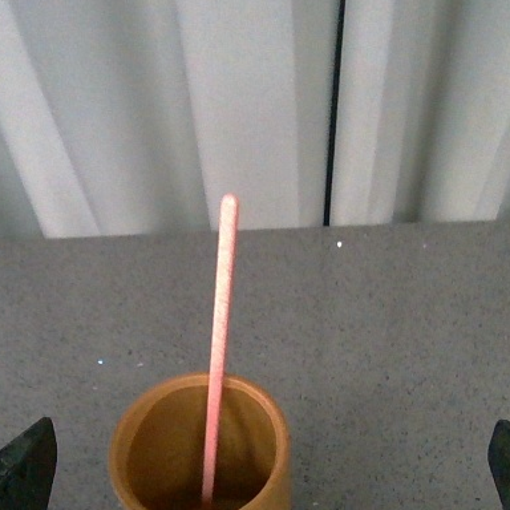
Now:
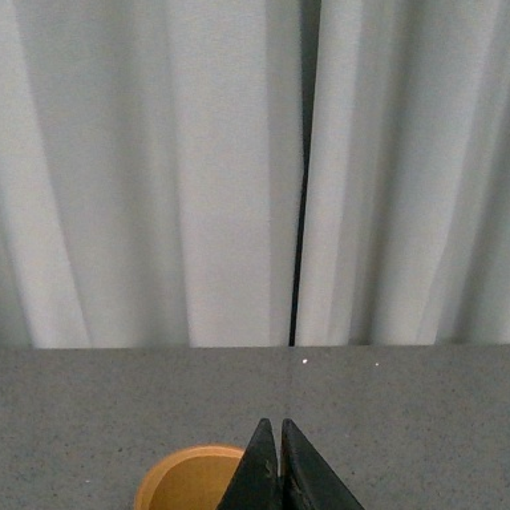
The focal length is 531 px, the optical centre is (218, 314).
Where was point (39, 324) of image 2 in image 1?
[43, 211]
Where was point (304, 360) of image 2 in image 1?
[339, 243]
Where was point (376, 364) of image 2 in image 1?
[423, 245]
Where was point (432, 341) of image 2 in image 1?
[494, 216]
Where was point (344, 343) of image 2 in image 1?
[387, 221]
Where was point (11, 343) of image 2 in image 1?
[19, 232]
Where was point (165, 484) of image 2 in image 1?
[151, 420]
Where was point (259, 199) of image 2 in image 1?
[281, 47]
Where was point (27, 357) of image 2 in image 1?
[34, 249]
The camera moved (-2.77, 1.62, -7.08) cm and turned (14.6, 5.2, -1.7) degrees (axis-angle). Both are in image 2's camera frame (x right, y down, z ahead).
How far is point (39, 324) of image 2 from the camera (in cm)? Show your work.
Match in image 1: (43, 211)
Lens distortion: small
With the camera's turn undone = (43, 211) rotated by (-14.6, -5.2, 1.7) degrees = (-7, 341)
Parallax in x = -7 - 39 = -46 px
Pixels from centre = -7 - 218 = -225 px
Depth = (focal length * move right - pixels from centre * move ahead) / parallax = (531 * (-2.77) - (-225) * (-7.08)) / (-46) = (-1470.87 - 1593) / (-46) = -3063.87 / (-46) = 66.6 cm
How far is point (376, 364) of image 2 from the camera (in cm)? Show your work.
Match in image 1: (423, 245)
Lens distortion: small
With the camera's turn undone = (423, 245) rotated by (-14.6, -5.2, 1.7) degrees = (369, 386)
Parallax in y = 386 - 364 = 22 px
Pixels from centre = 386 - 314 = 72 px
Depth = (focal length * move down - pixels from centre * move ahead) / parallax = (531 * 1.62 - 72 * (-7.08)) / 22 = (860.22 - (-509.76)) / 22 = 1369.98 / 22 = 62.3 cm
